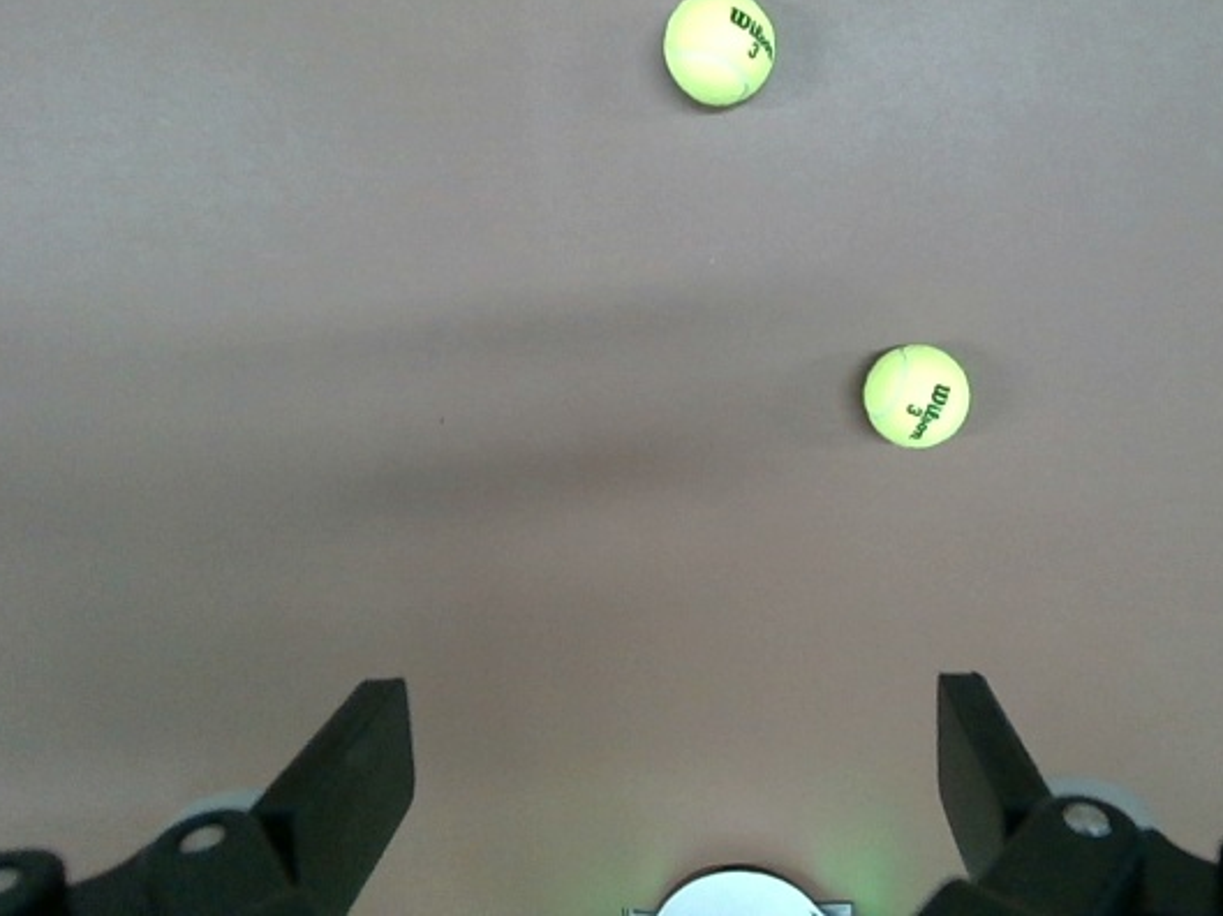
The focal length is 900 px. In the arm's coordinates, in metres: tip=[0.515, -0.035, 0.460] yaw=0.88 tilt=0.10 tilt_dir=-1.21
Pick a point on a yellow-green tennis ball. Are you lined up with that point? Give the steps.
Yellow-green tennis ball: pixel (720, 35)
Spot straight below the gripper: (745, 314)
Offset right in the image ≈ -0.012 m
Offset up in the image ≈ 0.174 m
Image right, in the arm's axes = (cos(yaw), sin(yaw)) = (cos(0.88), sin(0.88)) = (0.637, 0.771)
Image up, in the arm's axes = (-sin(yaw), cos(yaw)) = (-0.771, 0.637)
Move = offset right × image right + offset up × image up = -0.012 × (0.637, 0.771) + 0.174 × (-0.771, 0.637) = (-0.142, 0.102) m
Target = tip + move = (0.515, -0.035) + (-0.142, 0.102) = (0.373, 0.067) m
Length of the move = √((-0.142)² + 0.102²) = 0.175 m
Lined up (within 0.02 m)? 0.175 ≥ 0.02, so no
